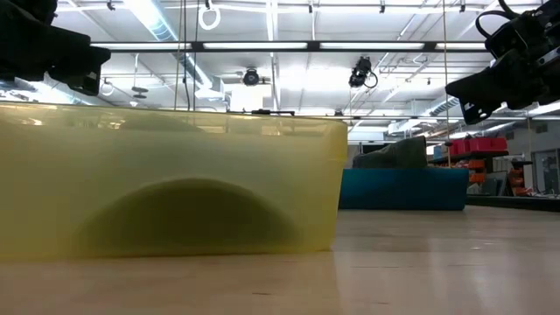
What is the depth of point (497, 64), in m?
0.352
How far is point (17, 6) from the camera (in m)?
0.323
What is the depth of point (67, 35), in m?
0.299
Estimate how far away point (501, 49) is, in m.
0.389
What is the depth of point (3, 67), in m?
0.311
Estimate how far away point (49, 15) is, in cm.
35.6
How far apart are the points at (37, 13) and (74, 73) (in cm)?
8.4
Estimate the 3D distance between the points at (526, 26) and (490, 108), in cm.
10.3
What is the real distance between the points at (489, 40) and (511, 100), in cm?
10.6
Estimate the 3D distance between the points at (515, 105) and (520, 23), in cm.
10.3
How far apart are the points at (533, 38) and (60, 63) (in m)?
0.588
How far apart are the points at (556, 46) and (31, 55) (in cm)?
55.8
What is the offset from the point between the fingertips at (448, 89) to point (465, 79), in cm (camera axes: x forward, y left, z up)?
-0.8, -1.7, 1.1
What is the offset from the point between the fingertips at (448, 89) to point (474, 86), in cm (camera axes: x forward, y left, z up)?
-1.2, -2.5, 0.1
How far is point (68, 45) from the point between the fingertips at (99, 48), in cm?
2.9
